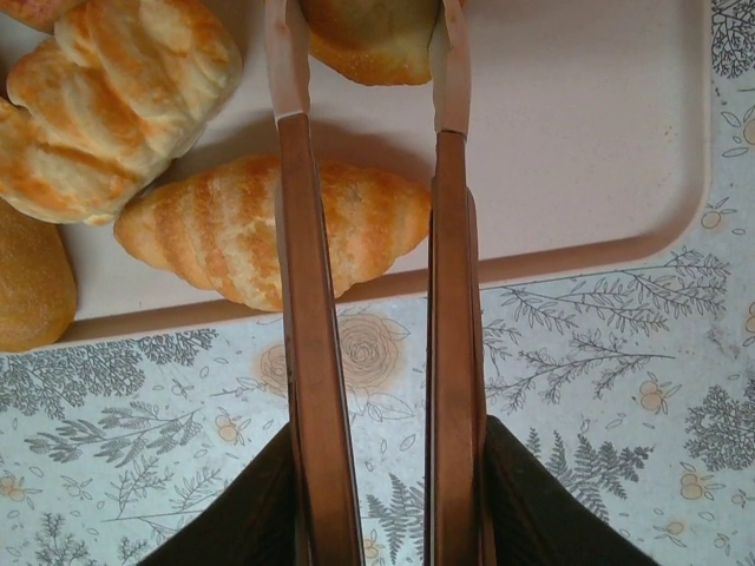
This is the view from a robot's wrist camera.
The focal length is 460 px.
Which word wrongly describes where the croissant at x=266, y=230 is relative to the oval loaf at x=30, y=283, right or left?
left
In the camera view, is neither 'the gripper is right of the croissant at x=266, y=230' nor 'the croissant at x=266, y=230 is left of the gripper' false?
yes
If a level laser beam moves upward across the image from its bottom, which of the croissant at x=266, y=230 or the twisted loaf at x=112, y=106 does it cross first?
the croissant
If this camera image were flipped horizontally twice, which side of the twisted loaf at x=112, y=106 would the brown roll at x=366, y=41 be on: right or left?
right
Is the oval loaf at x=30, y=283 more or less of a hazard to an arm working on the left side of the view than to one on the right?
more
With scissors working down from the picture's top, which of the oval loaf at x=30, y=283 or the twisted loaf at x=112, y=106 do they reach first?
the twisted loaf
